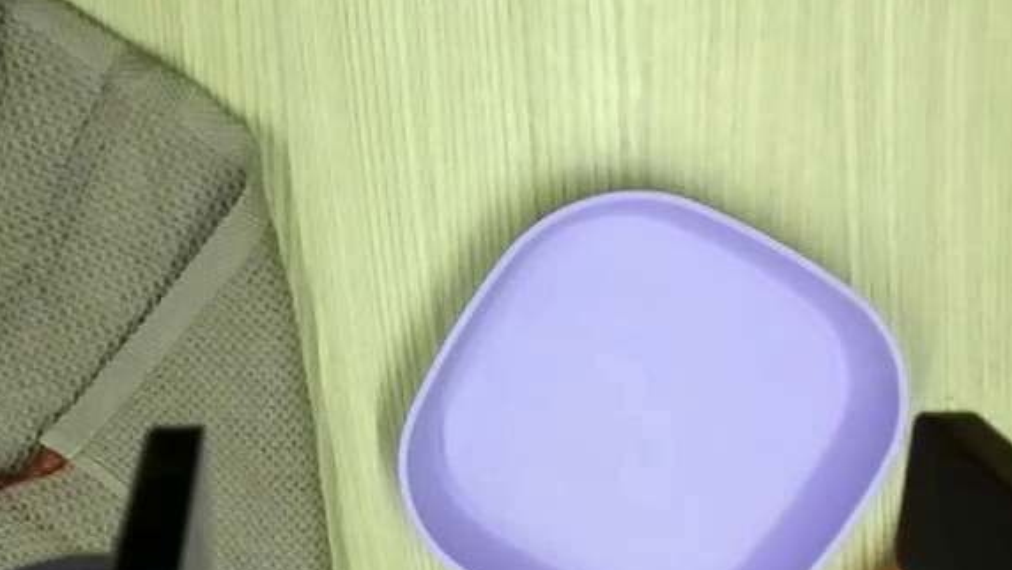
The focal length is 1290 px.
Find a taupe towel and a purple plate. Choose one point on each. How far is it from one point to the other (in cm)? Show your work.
Taupe towel: at (15, 284), depth: about 54.4 cm
Purple plate: at (660, 408), depth: about 55.0 cm
Gap in the image plane: about 27.9 cm
Depth gap = 55.0 - 54.4 = 0.6 cm
Total distance = sqrt(gap in the image plane^2 + depth gap^2) = sqrt(27.9^2 + 0.6^2) = 27.9 cm
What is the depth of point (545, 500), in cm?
56.3
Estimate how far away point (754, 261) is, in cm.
52.9
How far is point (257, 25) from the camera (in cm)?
51.6
